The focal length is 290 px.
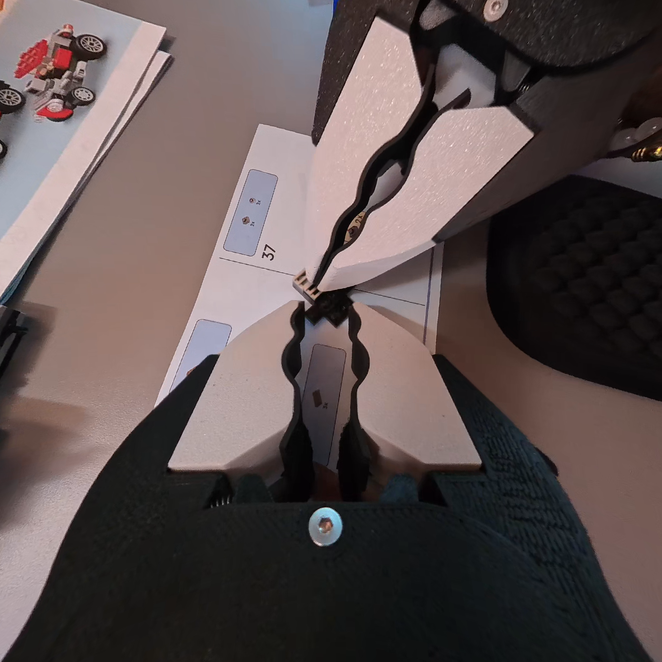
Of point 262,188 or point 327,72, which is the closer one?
point 327,72

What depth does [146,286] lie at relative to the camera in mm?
144

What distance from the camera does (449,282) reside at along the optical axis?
6.60 inches

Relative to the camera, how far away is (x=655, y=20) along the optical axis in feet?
0.228

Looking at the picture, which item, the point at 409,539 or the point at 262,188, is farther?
the point at 262,188

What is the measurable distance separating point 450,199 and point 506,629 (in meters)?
0.106

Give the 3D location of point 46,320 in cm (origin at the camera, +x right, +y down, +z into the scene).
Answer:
(-13.2, -0.5, 13.3)

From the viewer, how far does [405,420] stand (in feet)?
0.240

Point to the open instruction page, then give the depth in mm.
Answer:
(244, 280), 151 mm

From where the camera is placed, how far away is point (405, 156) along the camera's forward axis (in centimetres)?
12.2

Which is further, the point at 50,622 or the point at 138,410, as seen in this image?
the point at 138,410

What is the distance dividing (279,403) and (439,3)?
0.408ft

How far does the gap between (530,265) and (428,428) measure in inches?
5.22

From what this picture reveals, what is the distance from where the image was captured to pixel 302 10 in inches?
8.32

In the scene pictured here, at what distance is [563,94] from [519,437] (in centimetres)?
9.5

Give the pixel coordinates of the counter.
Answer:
(113, 318)

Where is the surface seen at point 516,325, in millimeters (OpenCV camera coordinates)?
(99, -3, 156)

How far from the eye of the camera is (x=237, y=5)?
0.669 ft

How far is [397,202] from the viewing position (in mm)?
106
